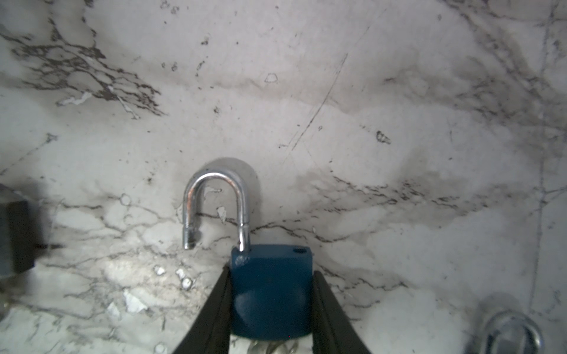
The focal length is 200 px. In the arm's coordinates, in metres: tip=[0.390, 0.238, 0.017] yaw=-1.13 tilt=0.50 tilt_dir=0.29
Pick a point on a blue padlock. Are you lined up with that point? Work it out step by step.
Blue padlock: pixel (272, 294)
Where the gripper would land: (273, 282)
Gap right in the image ≈ -0.001 m
Gap up in the image ≈ 0.000 m
Image right, in the arm's axes = (cos(yaw), sin(yaw)) = (cos(-1.13), sin(-1.13)) = (0.427, -0.904)
Image up, in the arm's axes = (-sin(yaw), cos(yaw)) = (0.904, 0.427)
Move = gap right × image right + gap up × image up = -0.001 × (0.427, -0.904) + 0.000 × (0.904, 0.427) = (0.000, 0.001) m
New position = tip + move = (0.390, 0.238) + (0.000, 0.001) = (0.390, 0.239) m
Distance to move = √(0.000² + 0.001²) = 0.001 m
Lined up (within 0.02 m)? 0.001 < 0.02, so yes
